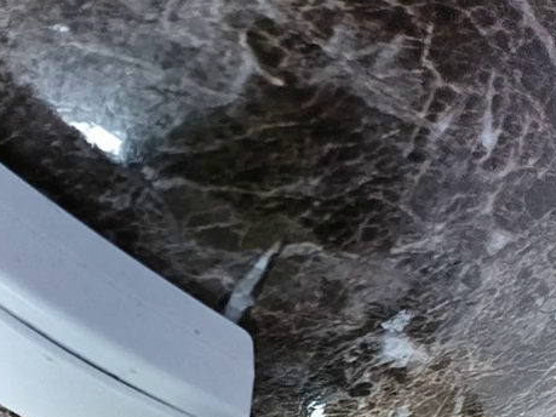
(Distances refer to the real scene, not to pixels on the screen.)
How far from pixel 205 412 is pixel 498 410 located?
93 millimetres

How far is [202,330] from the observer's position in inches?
2.46

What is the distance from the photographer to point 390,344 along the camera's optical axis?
81 mm

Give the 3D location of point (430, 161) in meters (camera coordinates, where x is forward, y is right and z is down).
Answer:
(0.061, 0.024, -0.007)

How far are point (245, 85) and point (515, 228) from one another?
0.177 feet

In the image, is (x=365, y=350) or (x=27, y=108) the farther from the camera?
(x=365, y=350)

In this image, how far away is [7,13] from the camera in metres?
0.045

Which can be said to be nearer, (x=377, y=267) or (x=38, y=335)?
(x=38, y=335)

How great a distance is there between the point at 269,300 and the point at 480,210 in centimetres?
4.0

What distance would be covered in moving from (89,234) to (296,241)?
33 millimetres

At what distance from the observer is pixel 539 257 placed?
0.237ft

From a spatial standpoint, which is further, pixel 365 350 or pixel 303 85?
pixel 365 350

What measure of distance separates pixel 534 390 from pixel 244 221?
102 millimetres

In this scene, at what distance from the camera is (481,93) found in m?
0.056

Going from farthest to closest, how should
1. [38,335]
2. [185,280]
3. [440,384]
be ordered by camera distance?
[440,384], [185,280], [38,335]

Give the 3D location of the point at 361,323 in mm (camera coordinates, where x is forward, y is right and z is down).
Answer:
(77, 16, 22)

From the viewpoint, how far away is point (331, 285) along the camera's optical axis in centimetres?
7.2

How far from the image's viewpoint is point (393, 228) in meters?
0.067

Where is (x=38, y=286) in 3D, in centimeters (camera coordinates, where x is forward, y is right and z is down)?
(4.6, -3.0, 1.0)

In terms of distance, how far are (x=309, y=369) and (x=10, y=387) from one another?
5.9cm

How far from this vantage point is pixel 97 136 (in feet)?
0.183

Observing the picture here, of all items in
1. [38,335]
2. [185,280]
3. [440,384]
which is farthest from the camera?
[440,384]

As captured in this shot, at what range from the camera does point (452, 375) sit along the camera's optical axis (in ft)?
0.291
